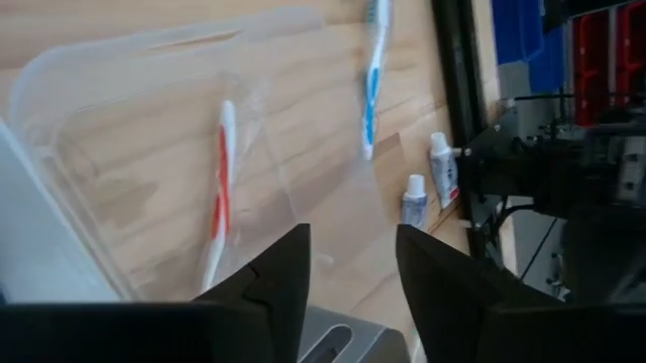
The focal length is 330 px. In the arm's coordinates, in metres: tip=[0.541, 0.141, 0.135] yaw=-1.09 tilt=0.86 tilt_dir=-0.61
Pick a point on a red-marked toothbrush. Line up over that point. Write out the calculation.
Red-marked toothbrush: at (224, 178)
Where the gripper would land: (190, 218)
Error right in the image ~ 0.021 m
Error up in the image ~ 0.024 m
Image right, in the arm's axes = (cos(yaw), sin(yaw)) = (cos(-1.09), sin(-1.09)) = (0.462, -0.887)
Image up, in the arm's axes = (-sin(yaw), cos(yaw)) = (0.887, 0.462)
Move = error right * image right + error up * image up = 0.021 * (0.462, -0.887) + 0.024 * (0.887, 0.462) = (0.031, -0.008) m
New position = tip + move = (0.541, 0.141) + (0.031, -0.008) = (0.572, 0.133) m
Length of the move = sqrt(0.031**2 + (-0.008)**2) = 0.032 m
Lined up before moving (within 0.02 m)? 0.032 >= 0.02, so no
